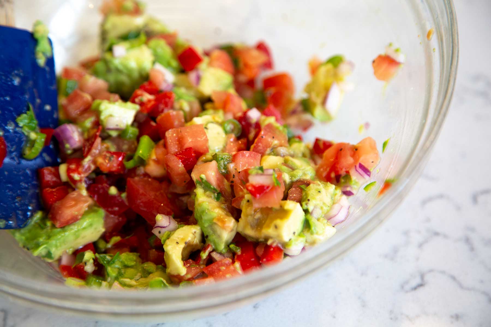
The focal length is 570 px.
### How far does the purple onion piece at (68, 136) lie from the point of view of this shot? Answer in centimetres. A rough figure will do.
24cm.

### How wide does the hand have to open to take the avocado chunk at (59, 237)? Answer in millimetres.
18mm.

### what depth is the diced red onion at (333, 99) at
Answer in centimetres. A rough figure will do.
27cm.

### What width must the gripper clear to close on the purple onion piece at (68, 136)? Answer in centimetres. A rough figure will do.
1cm.

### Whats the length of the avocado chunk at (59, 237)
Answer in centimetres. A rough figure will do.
3cm.

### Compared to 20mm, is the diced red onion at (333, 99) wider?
No.

